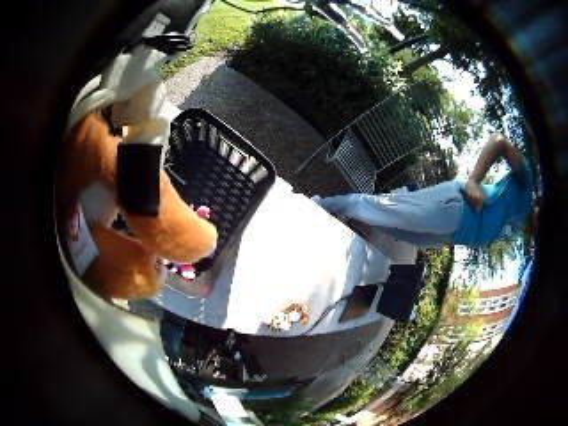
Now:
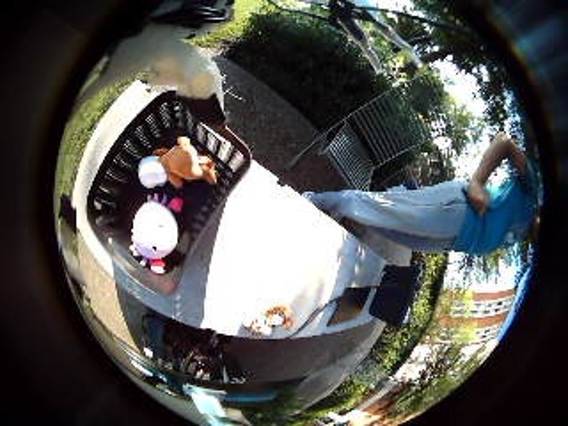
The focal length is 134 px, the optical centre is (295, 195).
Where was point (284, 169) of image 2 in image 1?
[293, 175]
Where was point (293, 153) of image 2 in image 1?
[300, 160]
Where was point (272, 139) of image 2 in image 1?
[279, 147]
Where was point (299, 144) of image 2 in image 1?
[305, 151]
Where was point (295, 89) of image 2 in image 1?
[299, 97]
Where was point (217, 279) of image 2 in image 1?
[241, 281]
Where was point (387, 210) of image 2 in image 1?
[391, 210]
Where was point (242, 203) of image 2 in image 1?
[266, 212]
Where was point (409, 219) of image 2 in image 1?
[411, 219]
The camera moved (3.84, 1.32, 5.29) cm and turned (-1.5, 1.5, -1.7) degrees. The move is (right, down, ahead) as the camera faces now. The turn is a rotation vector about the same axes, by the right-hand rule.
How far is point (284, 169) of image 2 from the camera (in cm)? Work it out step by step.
Match in image 1: (293, 175)
Lens distortion: small
Corrected for the turn = (293, 175) rotated by (1.5, -1.5, 1.7) degrees = (290, 171)
Disparity in x = 290 - 284 = 6 px, too small to triangulate
Depth by eye ≈ 104.2 cm
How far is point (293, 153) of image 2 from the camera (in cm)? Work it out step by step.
Match in image 1: (300, 160)
Lens distortion: small
Corrected for the turn = (300, 160) rotated by (1.5, -1.5, 1.7) degrees = (298, 156)
Disparity in x = 298 - 293 = 5 px, too small to triangulate
Depth by eye ≈ 110.1 cm
